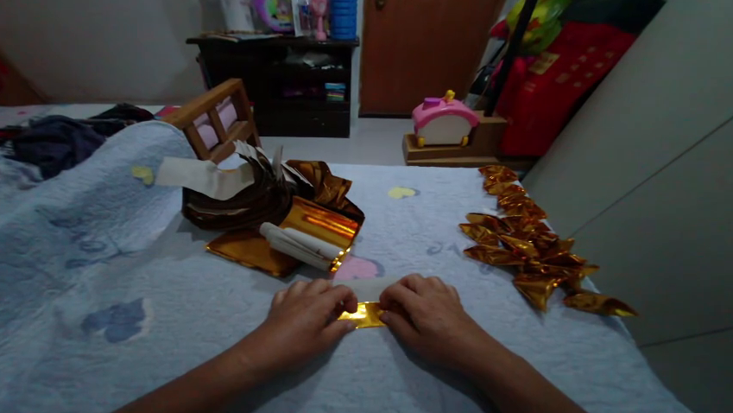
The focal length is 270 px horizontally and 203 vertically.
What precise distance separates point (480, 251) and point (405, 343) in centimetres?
20.8

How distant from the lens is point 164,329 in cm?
27.3

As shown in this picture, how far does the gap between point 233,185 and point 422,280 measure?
13.30 inches

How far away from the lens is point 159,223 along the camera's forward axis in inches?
19.19

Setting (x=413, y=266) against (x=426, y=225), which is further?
(x=426, y=225)

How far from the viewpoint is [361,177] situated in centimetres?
57.6

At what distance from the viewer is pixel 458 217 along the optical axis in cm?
47.5

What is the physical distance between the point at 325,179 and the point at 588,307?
1.416 feet

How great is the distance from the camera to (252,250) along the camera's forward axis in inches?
15.03

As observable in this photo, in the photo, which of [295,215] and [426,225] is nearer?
[295,215]

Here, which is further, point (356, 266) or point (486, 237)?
point (486, 237)

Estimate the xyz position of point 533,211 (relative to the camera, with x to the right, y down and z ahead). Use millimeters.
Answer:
(279, 13, 476)

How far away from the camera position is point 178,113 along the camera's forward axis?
630 millimetres

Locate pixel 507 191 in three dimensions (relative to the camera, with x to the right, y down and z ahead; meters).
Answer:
(0.267, -0.036, 0.538)

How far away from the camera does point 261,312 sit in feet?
0.979

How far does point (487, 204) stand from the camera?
20.19 inches

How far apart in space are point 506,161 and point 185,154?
116.9cm

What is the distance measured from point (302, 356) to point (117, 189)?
1.530 feet

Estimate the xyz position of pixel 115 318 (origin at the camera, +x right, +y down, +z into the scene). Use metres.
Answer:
(-0.291, 0.172, 0.277)

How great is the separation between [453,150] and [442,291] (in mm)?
1032

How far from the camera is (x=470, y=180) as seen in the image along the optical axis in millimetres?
583
